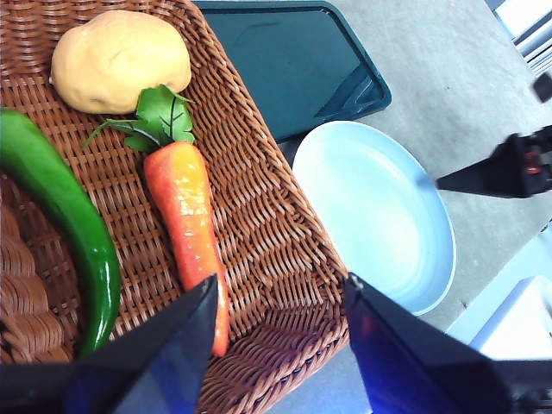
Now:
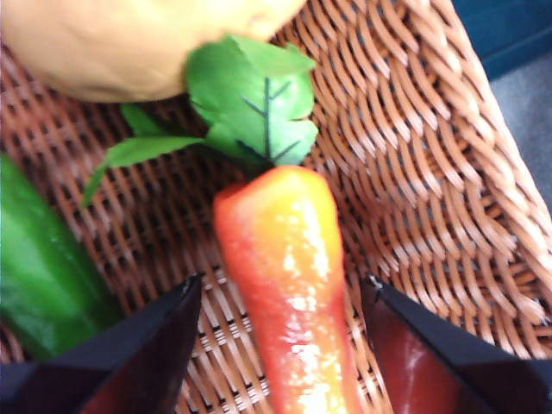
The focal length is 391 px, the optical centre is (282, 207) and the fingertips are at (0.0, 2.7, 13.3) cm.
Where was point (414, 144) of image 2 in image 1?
[238, 146]
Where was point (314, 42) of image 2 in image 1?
[191, 106]
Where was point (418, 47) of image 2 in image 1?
[236, 105]
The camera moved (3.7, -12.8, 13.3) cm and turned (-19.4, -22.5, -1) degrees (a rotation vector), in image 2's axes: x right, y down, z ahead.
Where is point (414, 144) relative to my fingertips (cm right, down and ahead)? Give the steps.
Same point in image 1: (238, 146)
Lens distortion: small
Corrected for the turn = (238, 146) rotated by (19.4, 22.5, 1) degrees = (403, -10)
Disparity in y = -10 - 144 = -154 px
Pixels from centre = -10 - 207 = -217 px
Depth = (focal length × move down - pixels from centre × move ahead) / disparity = (391 × (-12.8) - (-217) × 13.3) / (-154) = (-5004.8 - (-2886.1)) / (-154) = -2118.7 / (-154) = 13.8 cm
Right of the camera = (x - centre x) × depth / focal length = (414 - 282) × 13.8 / 391 = 4.7 cm
Down from the camera = (y - centre y) × depth / focal length = (144 - 207) × 13.8 / 391 = -2.2 cm
From the fingertips = (right, down, depth) - fingertips = (4.7, -2.2, 13.8) - (0.0, 2.7, 13.3) = (4.7, -4.9, 0.5) cm
Between the fingers? no
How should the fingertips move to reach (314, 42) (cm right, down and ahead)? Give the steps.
Same point in image 1: (191, 106)
Lens distortion: small
Corrected for the turn = (191, 106) rotated by (19.4, 22.5, 1) degrees = (350, -55)
Disparity in y = -55 - 42 = -97 px
Pixels from centre = -55 - 207 = -262 px
Depth = (focal length × move down - pixels from centre × move ahead) / disparity = (391 × (-12.8) - (-262) × 13.3) / (-97) = (-5004.8 - (-3484.6)) / (-97) = -1520.2 / (-97) = 15.7 cm
Right of the camera = (x - centre x) × depth / focal length = (314 - 282) × 15.7 / 391 = 1.3 cm
Down from the camera = (y - centre y) × depth / focal length = (42 - 207) × 15.7 / 391 = -6.6 cm
From the fingertips = (right, down, depth) - fingertips = (1.3, -6.6, 15.7) - (0.0, 2.7, 13.3) = (1.3, -9.3, 2.4) cm
Between the fingers? no
